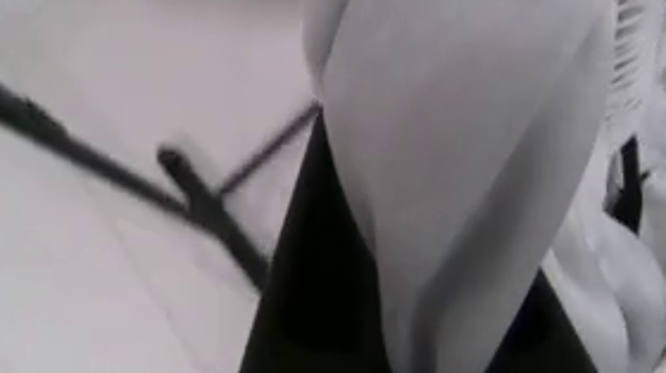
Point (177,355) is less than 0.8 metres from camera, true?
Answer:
no
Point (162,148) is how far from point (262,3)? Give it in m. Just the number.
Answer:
0.30
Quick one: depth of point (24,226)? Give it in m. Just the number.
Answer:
1.31
